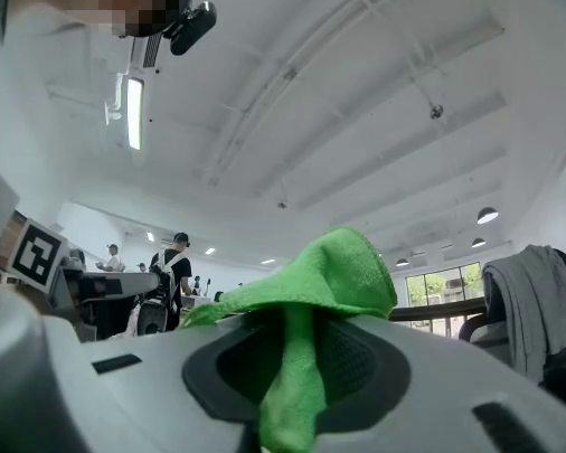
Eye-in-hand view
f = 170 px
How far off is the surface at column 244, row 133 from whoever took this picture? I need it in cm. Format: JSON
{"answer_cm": 242.7}
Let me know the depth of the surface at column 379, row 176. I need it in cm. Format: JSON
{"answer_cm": 328.6}
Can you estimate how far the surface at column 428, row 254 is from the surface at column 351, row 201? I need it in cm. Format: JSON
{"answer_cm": 372.3}
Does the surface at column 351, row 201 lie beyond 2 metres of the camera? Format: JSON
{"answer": true}
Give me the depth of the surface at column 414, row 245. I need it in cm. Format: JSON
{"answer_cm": 510.8}
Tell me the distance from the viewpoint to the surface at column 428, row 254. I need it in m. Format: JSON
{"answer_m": 4.672}
